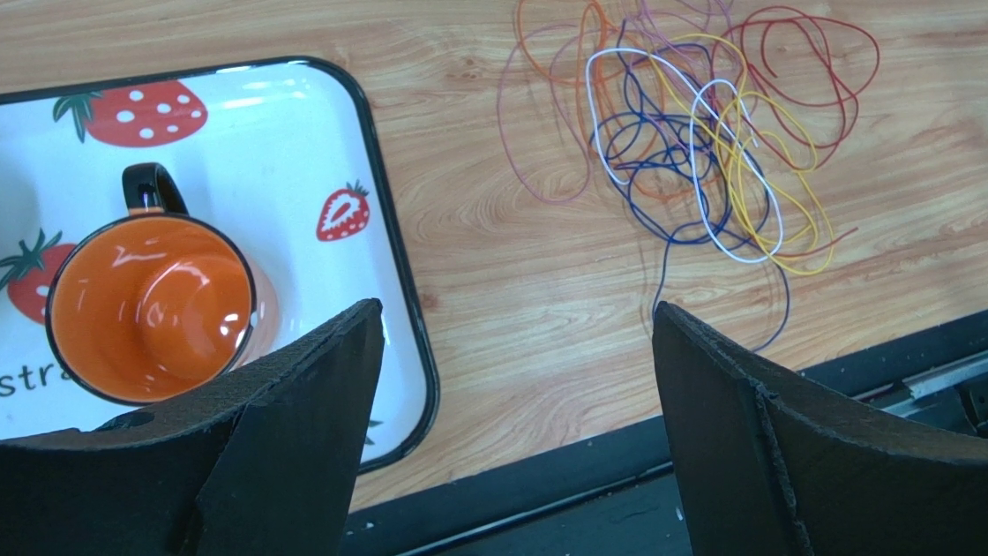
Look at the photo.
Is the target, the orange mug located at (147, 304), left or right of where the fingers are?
Left
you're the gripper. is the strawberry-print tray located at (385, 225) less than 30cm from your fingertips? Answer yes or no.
Yes
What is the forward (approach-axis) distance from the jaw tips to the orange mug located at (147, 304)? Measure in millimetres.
100mm
